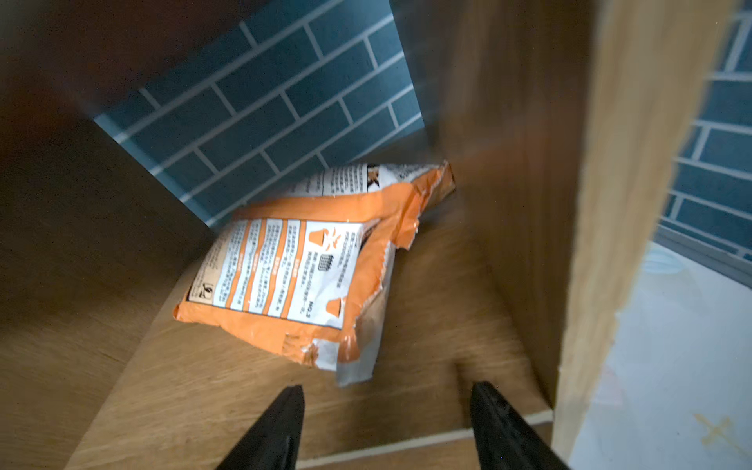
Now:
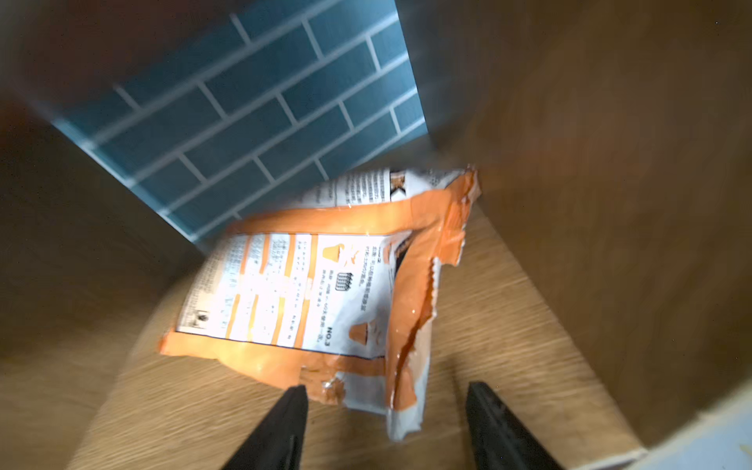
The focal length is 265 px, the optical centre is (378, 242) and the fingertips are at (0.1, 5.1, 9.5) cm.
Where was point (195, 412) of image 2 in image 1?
[201, 369]
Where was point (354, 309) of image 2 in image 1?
[331, 286]
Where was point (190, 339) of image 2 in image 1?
[198, 308]
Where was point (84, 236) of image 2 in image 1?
[119, 216]
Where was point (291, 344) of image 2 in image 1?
[278, 314]
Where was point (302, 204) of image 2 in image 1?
[294, 194]
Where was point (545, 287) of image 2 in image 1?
[500, 274]
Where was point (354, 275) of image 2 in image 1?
[334, 257]
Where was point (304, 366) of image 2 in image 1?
[288, 333]
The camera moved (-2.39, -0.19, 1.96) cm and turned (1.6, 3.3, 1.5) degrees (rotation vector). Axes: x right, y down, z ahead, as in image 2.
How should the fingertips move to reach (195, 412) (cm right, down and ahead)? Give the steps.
Match in image 1: (201, 369)
Lens distortion: small
Without the rotation = (201, 369) rotated by (-1.6, -3.3, -1.5) degrees = (179, 389)
Parallax in y = 389 - 412 = -23 px
Pixels from centre = 389 - 242 = 147 px
Depth = (focal length * move down - pixels from centre * move ahead) / parallax = (265 * (-0.19) - 147 * 1.96) / (-23) = (-50.35 - 288.12) / (-23) = -338.47 / (-23) = 14.7 cm
Right of the camera ~ -10.3 cm
Down from the camera ~ 8.8 cm
From the fingertips = (right, down, depth) - fingertips = (-10.3, 8.8, 14.7) - (0.1, 5.1, 9.5) = (-10.4, 3.7, 5.2) cm
Between the fingers? no
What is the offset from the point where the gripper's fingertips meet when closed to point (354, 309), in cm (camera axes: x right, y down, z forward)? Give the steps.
Match in image 1: (331, 286)
Lens distortion: small
Without the rotation = (331, 286) rotated by (-1.6, -3.3, -1.5) degrees = (316, 296)
Parallax in x = 316 - 354 = -38 px
Pixels from centre = 316 - 378 = -62 px
Depth = (focal length * move right - pixels from centre * move ahead) / parallax = (265 * (-2.39) - (-62) * 1.96) / (-38) = (-633.35 - (-121.52)) / (-38) = -511.83 / (-38) = 13.5 cm
Right of the camera ~ -1.2 cm
Down from the camera ~ 3.2 cm
From the fingertips = (right, down, depth) - fingertips = (-1.2, 3.2, 13.5) - (0.1, 5.1, 9.5) = (-1.3, -1.9, 4.0) cm
Between the fingers? no
